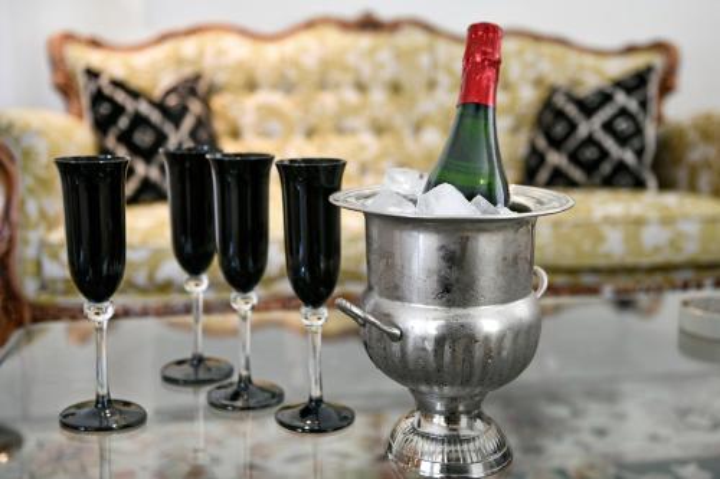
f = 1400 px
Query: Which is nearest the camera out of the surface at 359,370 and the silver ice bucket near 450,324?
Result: the silver ice bucket near 450,324
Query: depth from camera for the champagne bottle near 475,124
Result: about 1.26 meters
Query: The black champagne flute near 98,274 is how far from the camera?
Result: about 1.31 meters
